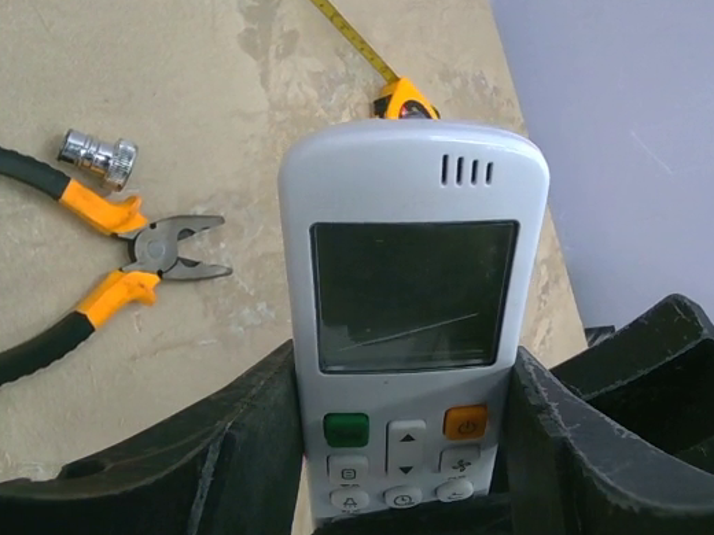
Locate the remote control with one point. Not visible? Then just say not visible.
column 413, row 281

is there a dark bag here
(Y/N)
N

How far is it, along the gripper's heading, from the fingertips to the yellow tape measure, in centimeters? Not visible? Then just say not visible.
28.7 cm

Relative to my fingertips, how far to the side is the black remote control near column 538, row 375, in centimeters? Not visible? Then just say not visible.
not visible

